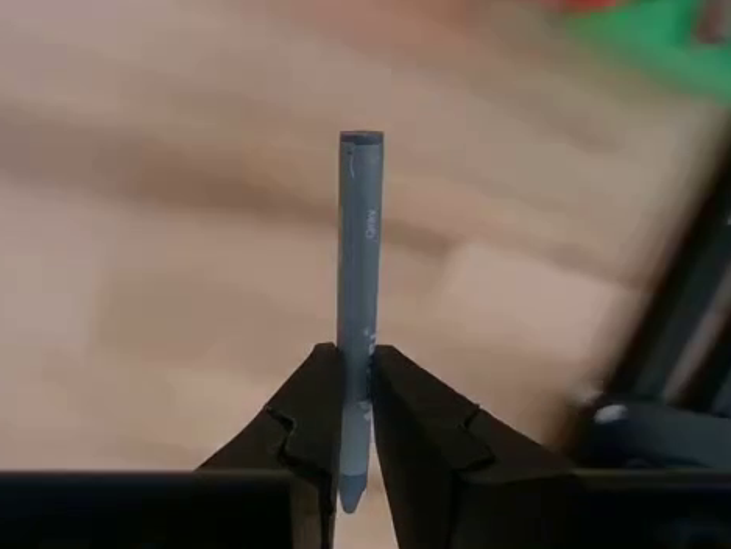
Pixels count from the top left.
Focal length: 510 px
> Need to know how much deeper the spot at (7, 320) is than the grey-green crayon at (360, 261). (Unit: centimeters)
approximately 10.5 centimeters
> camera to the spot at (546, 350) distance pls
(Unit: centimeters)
approximately 28.0 centimeters
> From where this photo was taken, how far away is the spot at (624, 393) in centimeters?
approximately 28.4 centimeters
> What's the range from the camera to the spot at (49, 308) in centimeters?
approximately 20.3 centimeters
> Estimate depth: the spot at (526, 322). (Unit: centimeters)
approximately 27.1 centimeters
